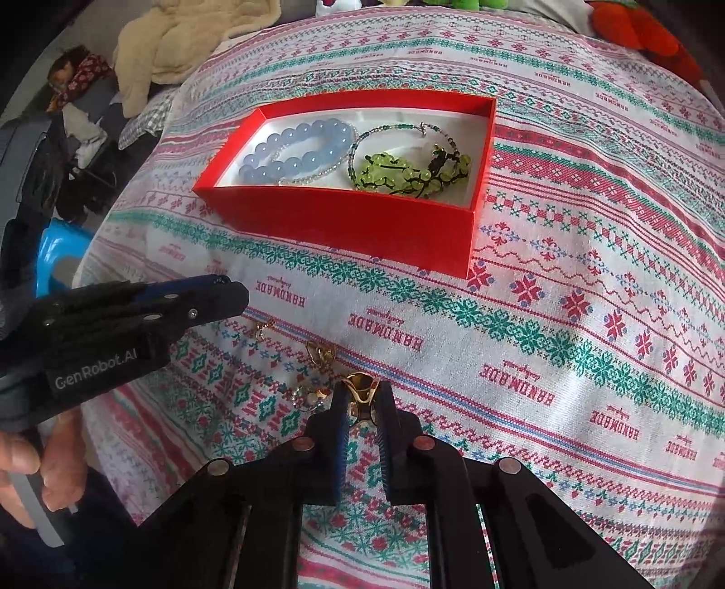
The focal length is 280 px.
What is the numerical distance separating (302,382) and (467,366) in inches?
3.42

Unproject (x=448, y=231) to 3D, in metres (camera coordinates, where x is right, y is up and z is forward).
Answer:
(0.034, 0.035, 0.105)

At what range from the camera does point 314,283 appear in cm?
15.7

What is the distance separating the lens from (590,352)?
0.106 meters

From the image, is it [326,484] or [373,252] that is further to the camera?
[373,252]

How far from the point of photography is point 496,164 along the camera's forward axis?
154 mm

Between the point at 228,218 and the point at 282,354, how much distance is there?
10.9 cm

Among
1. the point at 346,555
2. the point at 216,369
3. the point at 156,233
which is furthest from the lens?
the point at 156,233

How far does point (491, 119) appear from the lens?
99 mm

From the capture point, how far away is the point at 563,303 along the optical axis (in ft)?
0.378

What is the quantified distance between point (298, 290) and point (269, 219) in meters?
0.048

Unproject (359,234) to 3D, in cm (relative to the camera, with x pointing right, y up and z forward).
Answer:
(-0.3, 4.3, 13.8)

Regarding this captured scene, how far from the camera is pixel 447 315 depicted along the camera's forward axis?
131mm

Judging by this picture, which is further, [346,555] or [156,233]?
[156,233]

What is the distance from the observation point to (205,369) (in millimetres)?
166

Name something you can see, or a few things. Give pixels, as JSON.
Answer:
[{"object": "gold ring", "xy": [361, 388]}, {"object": "beige blanket", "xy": [181, 36]}]

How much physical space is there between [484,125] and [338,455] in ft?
0.550

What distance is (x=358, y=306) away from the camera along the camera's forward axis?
5.71 inches
